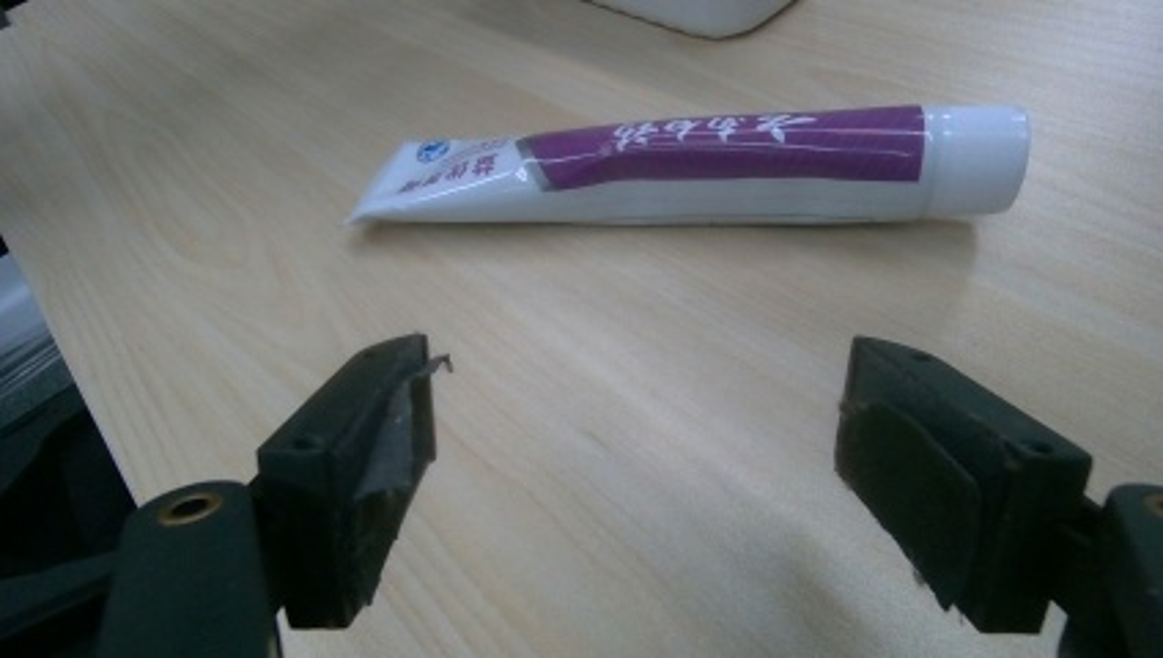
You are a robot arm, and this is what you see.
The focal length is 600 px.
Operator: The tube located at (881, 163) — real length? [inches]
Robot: 7.6
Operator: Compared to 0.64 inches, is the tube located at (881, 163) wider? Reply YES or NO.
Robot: YES
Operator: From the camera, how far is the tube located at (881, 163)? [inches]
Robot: 6.0
